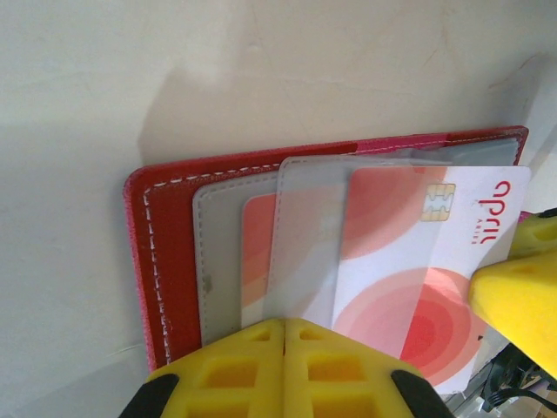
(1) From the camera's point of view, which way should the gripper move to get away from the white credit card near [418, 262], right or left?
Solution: Left.
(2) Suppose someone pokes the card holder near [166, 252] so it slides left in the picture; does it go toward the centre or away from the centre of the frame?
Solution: Away from the centre.
